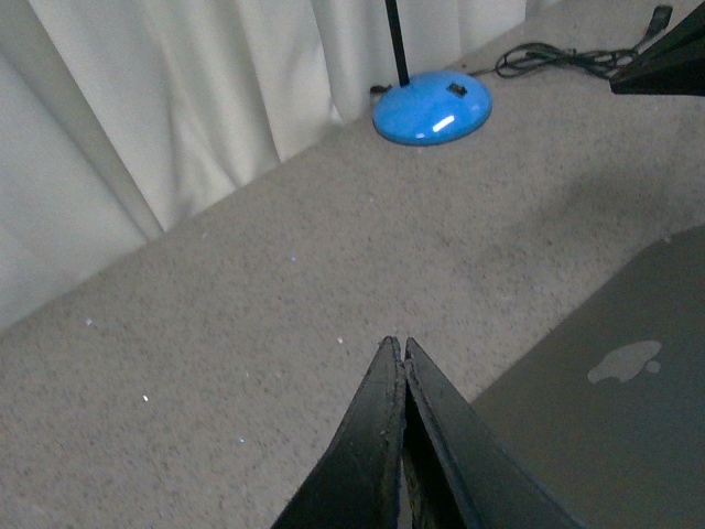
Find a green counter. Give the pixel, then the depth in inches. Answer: This image doesn't seem to have a green counter in it.
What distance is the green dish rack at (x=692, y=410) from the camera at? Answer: I don't see the green dish rack anywhere in the frame.
